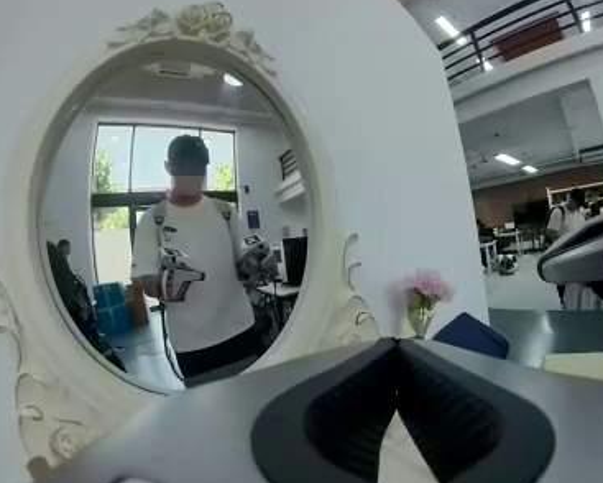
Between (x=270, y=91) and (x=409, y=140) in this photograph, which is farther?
(x=409, y=140)

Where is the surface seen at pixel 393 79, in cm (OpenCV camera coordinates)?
(26.1, -52.1, 65.9)

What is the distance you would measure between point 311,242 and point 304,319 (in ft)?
0.477

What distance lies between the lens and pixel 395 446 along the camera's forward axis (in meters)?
0.365

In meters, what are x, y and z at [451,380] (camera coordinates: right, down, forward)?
(0.042, 0.044, 0.062)

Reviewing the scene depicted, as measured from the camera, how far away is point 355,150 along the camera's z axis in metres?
0.555

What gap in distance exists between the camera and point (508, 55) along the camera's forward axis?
5.826 feet

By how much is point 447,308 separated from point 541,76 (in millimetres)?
2702

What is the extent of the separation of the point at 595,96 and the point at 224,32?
9.427ft

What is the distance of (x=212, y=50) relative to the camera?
1.282ft

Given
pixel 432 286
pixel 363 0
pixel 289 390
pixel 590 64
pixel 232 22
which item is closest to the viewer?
pixel 289 390

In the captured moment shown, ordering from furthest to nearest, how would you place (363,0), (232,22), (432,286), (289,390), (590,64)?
(590,64), (363,0), (432,286), (232,22), (289,390)

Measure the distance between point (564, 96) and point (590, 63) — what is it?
545 mm

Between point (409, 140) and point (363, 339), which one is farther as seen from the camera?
point (409, 140)

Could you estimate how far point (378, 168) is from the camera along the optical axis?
1.936 feet

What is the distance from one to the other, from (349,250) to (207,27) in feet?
1.632

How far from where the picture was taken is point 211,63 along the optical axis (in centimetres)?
41.2

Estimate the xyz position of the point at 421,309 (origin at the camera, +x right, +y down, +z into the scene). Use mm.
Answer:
(277, 171, 539)

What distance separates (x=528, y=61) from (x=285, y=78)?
284.5 centimetres

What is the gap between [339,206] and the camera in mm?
503

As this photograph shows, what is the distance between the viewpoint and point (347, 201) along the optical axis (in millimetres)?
533

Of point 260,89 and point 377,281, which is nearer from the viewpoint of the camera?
point 260,89

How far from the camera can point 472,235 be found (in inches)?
34.17
